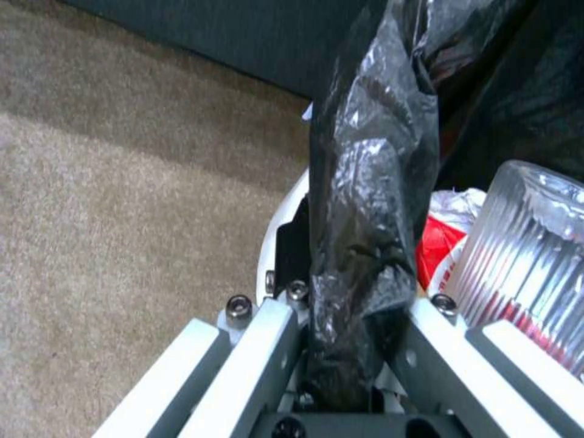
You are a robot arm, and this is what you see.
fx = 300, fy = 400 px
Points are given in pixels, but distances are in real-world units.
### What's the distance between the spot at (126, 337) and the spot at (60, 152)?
It's about 196 mm.

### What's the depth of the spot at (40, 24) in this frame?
Approximately 406 mm.

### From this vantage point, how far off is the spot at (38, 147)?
Close to 365 mm.

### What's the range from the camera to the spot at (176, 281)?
That's 380 mm.

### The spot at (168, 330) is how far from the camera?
Roughly 361 mm from the viewpoint.

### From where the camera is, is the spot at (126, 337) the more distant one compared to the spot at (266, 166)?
Nope.

